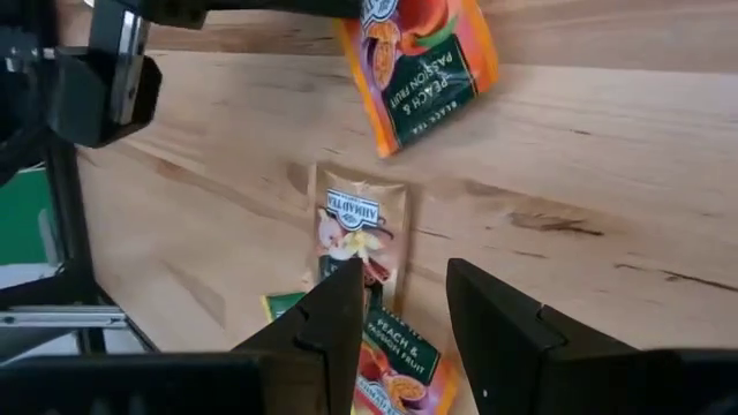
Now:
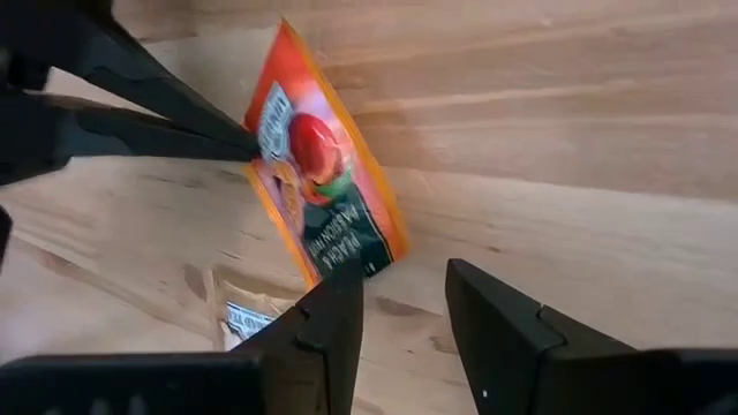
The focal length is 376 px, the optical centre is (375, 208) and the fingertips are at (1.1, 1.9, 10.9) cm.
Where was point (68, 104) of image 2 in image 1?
out of view
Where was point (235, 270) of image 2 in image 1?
[338, 163]
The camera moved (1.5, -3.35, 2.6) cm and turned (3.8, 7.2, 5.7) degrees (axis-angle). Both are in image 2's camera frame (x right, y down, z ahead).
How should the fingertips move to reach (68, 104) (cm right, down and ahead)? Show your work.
In image 1: out of view, so can't triangulate
Depth ≈ 13.1 cm
Right of the camera ≈ -10.9 cm
Down from the camera ≈ -3.7 cm
From the fingertips = (right, down, depth) - fingertips = (-10.9, -3.7, 13.1) - (1.1, 1.9, 10.9) = (-12.0, -5.6, 2.2) cm
Between the fingers? no
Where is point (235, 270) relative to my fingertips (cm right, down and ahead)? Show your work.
In image 1: (338, 163)
Lens distortion: small
Without the rotation = (338, 163) rotated by (-3.8, -7.2, -5.7) degrees = (287, 194)
Disparity in y = 194 - 270 = -76 px
Pixels from centre = 194 - 208 = -14 px
Depth = (focal length · move down - pixels from centre · move ahead) / disparity = (376 · (-3.35) - (-14) · 2.6) / (-76) = (-1259.6 - (-36.4)) / (-76) = -1223.2 / (-76) = 16.1 cm
Right of the camera = (x - centre x) · depth / focal length = (235 - 375) · 16.1 / 376 = -6.0 cm
Down from the camera = (y - centre y) · depth / focal length = (270 - 208) · 16.1 / 376 = 2.7 cm
From the fingertips = (right, down, depth) - fingertips = (-6.0, 2.7, 16.1) - (1.1, 1.9, 10.9) = (-7.1, 0.8, 5.2) cm
Between the fingers? no
